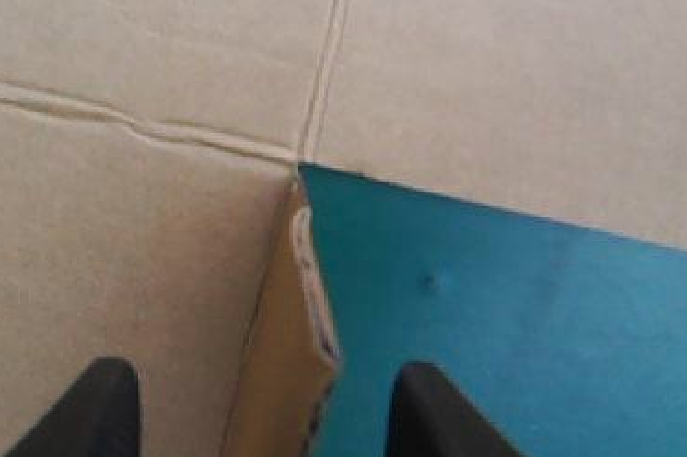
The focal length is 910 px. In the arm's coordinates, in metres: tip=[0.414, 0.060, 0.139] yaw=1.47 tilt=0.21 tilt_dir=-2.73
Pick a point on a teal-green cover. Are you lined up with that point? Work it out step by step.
Teal-green cover: at (665, 378)
Going straight down, the gripper lands at: (288, 308)
Gap right in the picture ≈ 0.073 m
Gap up in the picture ≈ -0.013 m
Picture right, in the arm's axes = (cos(yaw), sin(yaw)) = (cos(1.47), sin(1.47)) = (0.101, 0.995)
Picture up, in the arm's axes = (-sin(yaw), cos(yaw)) = (-0.995, 0.101)
Move = gap right × picture right + gap up × picture up = 0.073 × (0.101, 0.995) + (-0.013) × (-0.995, 0.101) = (0.020, 0.071) m
Goal = tip + move = (0.414, 0.060) + (0.020, 0.071) = (0.434, 0.131) m
Length of the move = √(0.020² + 0.071²) = 0.074 m
Lined up (within 0.02 m)? 0.074 ≥ 0.02, so no
